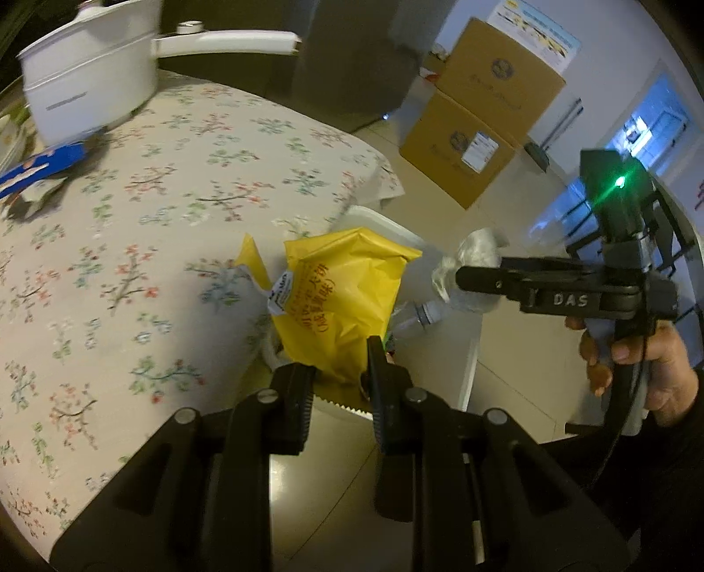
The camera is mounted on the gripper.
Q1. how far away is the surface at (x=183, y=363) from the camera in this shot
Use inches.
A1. ~5.7 inches

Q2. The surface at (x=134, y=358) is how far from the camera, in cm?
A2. ~13.4 centimeters

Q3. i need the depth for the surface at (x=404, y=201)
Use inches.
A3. ~30.9 inches

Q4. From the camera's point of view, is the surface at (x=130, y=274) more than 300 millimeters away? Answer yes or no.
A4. no

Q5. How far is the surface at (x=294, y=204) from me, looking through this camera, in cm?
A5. ~23.4 centimeters

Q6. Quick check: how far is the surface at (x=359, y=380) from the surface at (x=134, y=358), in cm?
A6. ~14.6 centimeters

